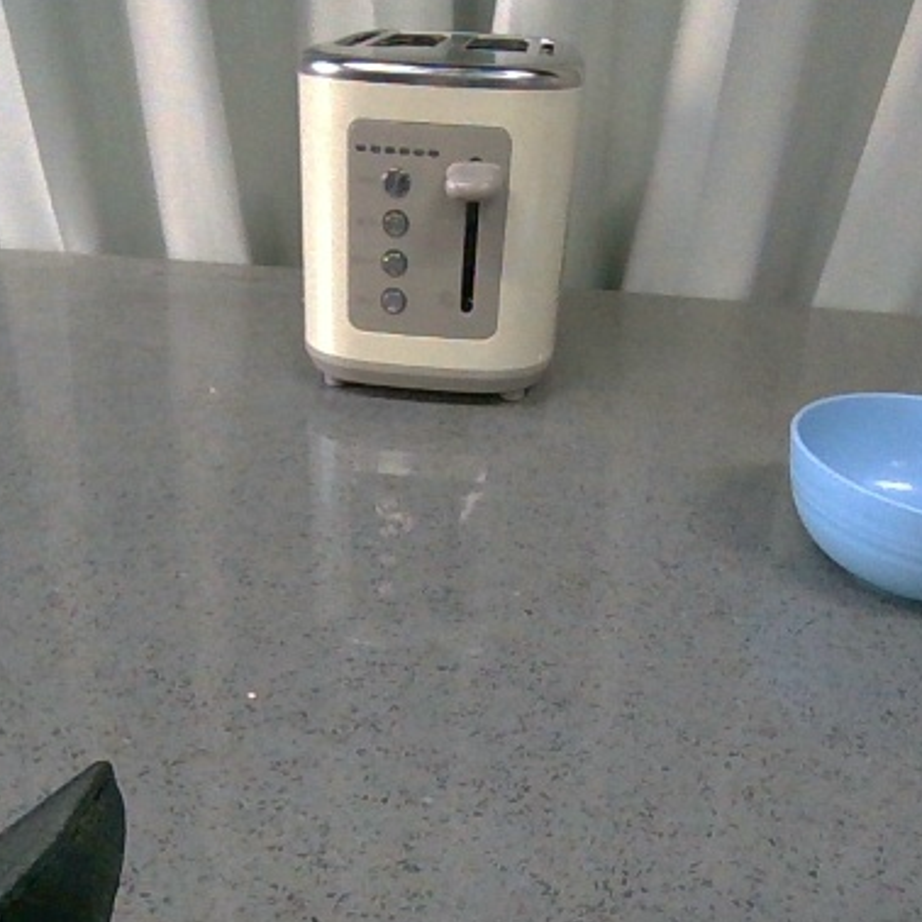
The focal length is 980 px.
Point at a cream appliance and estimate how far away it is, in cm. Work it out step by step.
Pixel: (437, 135)
Endpoints: (303, 198), (565, 220)
Apparent size = sqrt((565 - 303)^2 + (220 - 198)^2) = 263 px
True size: about 14.2 cm
Distance from the camera = focal length * true size / apparent size = 980 * 14.2 / 263 = 52.9 cm
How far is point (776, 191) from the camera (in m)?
0.754
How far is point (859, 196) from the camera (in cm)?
73.7
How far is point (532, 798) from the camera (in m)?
0.304
